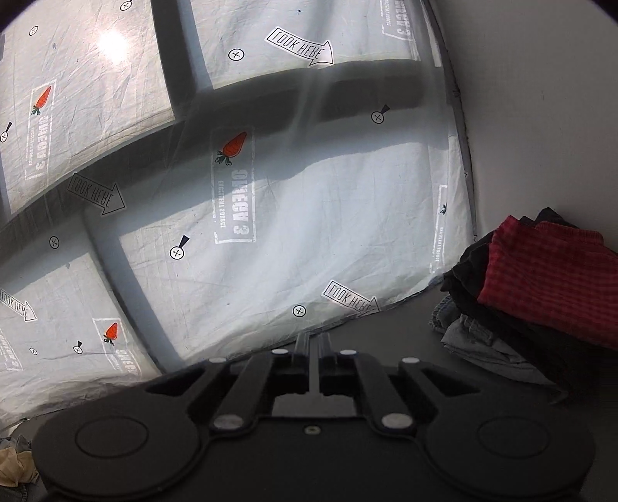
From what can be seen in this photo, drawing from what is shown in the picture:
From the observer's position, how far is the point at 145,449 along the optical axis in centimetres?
4.2

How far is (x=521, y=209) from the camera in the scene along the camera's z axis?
0.517 metres

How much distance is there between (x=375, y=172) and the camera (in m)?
0.573

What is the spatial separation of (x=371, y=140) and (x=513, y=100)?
0.330m

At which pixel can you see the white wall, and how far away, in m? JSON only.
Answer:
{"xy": [541, 116], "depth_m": 0.366}

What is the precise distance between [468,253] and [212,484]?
1.679 feet

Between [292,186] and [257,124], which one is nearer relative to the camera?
[257,124]

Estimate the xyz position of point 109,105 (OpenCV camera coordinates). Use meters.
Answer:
(-0.402, -0.316, 0.387)

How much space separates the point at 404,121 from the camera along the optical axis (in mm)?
541

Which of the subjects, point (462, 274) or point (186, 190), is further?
point (186, 190)

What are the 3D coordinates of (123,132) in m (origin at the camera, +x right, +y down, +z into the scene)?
(-0.363, -0.256, 0.412)

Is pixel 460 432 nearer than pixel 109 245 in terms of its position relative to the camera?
Yes

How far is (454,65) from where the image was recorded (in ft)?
1.670

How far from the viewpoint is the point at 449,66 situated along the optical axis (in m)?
0.513

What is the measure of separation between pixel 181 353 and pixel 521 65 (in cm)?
96.3

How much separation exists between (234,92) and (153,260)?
35.8 cm

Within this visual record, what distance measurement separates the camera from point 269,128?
48.3 centimetres

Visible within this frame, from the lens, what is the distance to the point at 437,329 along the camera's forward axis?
54.0 centimetres

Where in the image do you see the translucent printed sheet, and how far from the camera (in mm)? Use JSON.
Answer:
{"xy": [270, 232], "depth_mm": 563}
